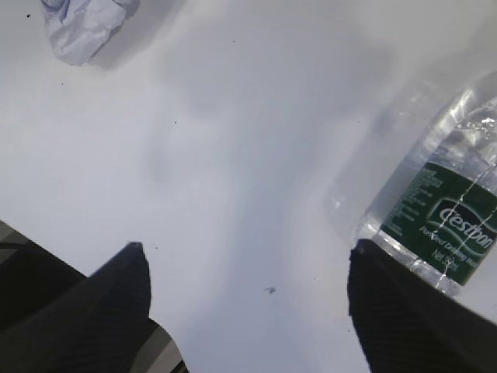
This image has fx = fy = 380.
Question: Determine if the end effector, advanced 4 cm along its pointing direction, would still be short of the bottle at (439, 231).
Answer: yes

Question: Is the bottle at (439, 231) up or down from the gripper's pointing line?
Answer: down

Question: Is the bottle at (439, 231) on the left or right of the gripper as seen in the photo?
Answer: right

